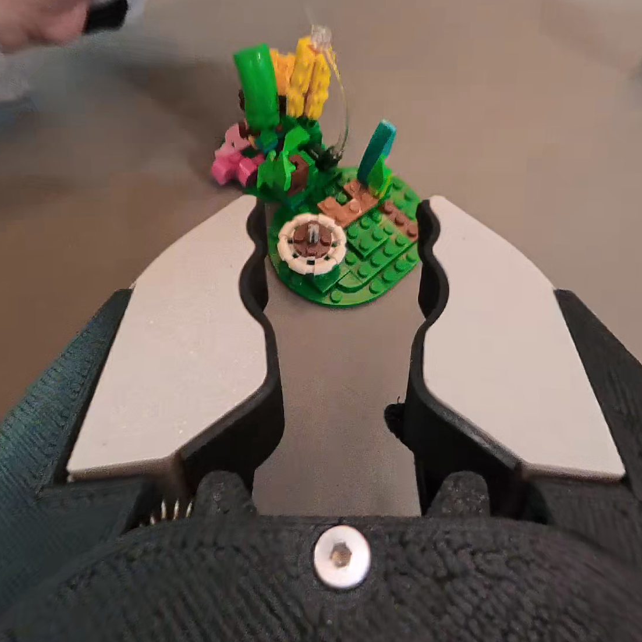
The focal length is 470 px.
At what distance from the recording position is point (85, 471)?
2.69 inches

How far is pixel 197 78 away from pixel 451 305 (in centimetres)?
22.1

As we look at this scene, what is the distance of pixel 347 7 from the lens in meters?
0.267

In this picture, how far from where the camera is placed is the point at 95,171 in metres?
0.218

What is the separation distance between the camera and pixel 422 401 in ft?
0.243

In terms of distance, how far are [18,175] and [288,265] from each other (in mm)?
137

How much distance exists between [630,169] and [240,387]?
26.5 centimetres

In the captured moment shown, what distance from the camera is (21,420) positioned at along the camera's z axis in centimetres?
7.4

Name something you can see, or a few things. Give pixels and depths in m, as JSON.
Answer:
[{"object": "grey table", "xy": [543, 187], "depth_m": 0.233}]

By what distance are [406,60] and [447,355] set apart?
0.242 metres

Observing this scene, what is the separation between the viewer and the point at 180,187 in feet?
0.717

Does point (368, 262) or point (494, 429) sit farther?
point (368, 262)

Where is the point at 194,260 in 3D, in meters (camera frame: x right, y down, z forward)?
(-0.027, -0.014, 0.101)

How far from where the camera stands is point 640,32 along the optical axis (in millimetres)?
281

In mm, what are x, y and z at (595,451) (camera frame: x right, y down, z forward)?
(38, 17, 67)

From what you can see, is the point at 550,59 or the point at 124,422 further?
the point at 550,59

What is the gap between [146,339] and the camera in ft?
0.279
